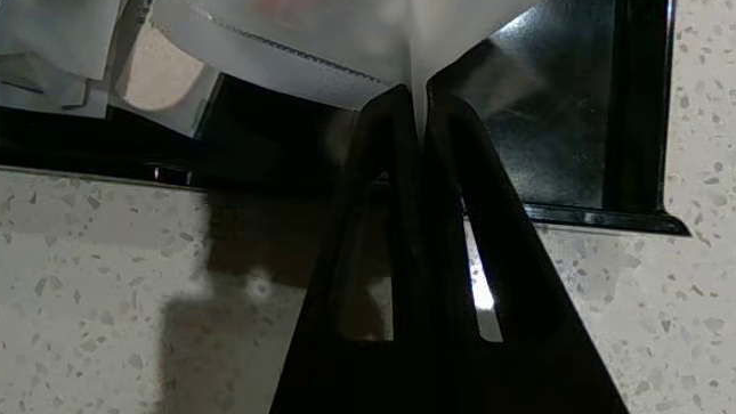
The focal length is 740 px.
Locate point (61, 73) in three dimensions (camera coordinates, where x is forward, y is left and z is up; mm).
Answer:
(202, 85, 37)

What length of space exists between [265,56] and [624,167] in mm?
116

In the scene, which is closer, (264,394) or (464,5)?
(464,5)

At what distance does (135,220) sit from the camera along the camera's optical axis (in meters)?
0.237

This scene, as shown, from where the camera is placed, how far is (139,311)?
234 millimetres

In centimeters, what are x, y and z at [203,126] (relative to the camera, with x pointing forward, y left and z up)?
(22.5, 5.0, 2.5)

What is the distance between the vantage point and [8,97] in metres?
0.225

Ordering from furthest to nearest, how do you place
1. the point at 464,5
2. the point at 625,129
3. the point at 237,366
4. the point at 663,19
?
the point at 237,366
the point at 625,129
the point at 663,19
the point at 464,5

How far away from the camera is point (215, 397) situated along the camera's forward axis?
23.0 cm

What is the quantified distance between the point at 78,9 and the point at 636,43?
0.154 m

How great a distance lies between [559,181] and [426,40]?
0.108 meters

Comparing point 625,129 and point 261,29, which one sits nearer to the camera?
point 261,29

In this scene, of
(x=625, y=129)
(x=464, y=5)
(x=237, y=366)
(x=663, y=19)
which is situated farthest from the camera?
(x=237, y=366)

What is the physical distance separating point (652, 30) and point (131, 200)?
0.163m

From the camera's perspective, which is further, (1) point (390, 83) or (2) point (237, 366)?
(2) point (237, 366)

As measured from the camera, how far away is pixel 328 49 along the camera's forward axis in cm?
13.3

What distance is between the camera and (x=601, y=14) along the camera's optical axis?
0.743 ft

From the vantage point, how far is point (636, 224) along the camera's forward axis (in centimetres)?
17.7

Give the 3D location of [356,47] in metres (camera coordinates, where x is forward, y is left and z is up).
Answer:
(0.132, 0.002, 0.029)

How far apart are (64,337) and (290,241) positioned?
7.7 cm

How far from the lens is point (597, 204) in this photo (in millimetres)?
221

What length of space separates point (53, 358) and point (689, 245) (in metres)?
0.199

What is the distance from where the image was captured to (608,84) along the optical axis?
224 mm
